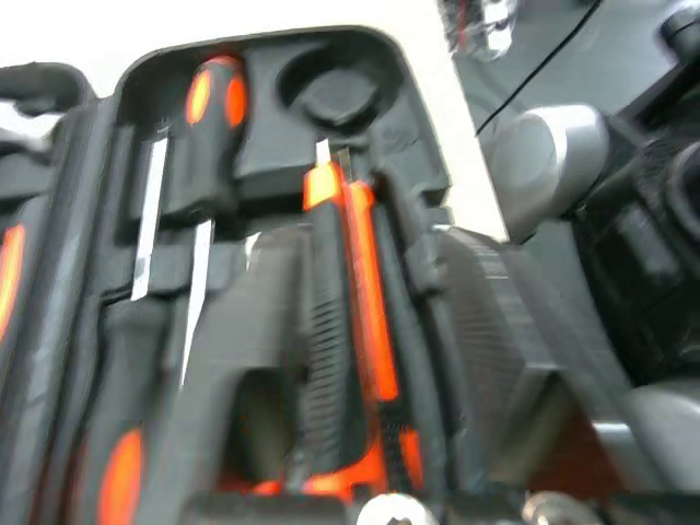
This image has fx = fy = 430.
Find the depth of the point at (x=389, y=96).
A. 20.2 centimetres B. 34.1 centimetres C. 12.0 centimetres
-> A. 20.2 centimetres
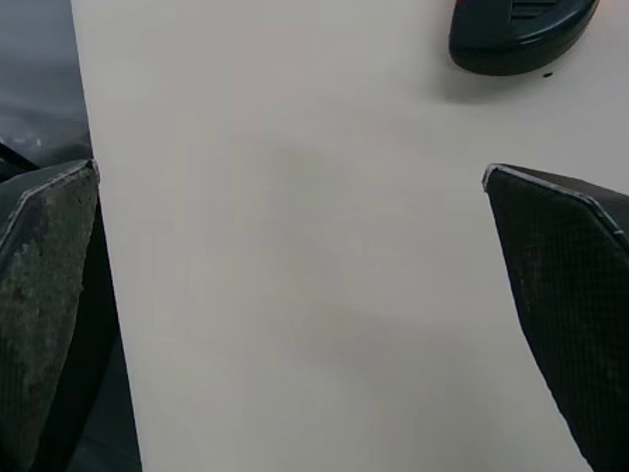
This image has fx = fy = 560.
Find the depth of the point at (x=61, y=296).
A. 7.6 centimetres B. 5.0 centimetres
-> A. 7.6 centimetres
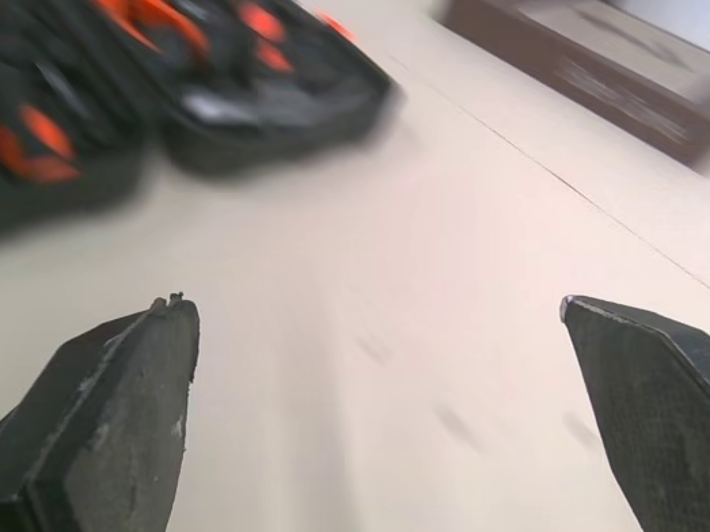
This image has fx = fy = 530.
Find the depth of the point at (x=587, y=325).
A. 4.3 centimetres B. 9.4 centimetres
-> B. 9.4 centimetres
